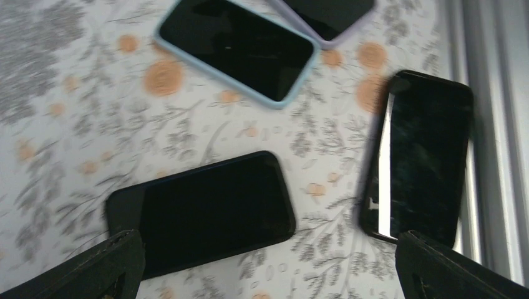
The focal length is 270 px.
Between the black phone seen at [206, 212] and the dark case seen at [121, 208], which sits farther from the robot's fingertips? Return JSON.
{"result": "dark case"}
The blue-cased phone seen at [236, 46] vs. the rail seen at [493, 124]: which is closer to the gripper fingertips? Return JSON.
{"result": "blue-cased phone"}
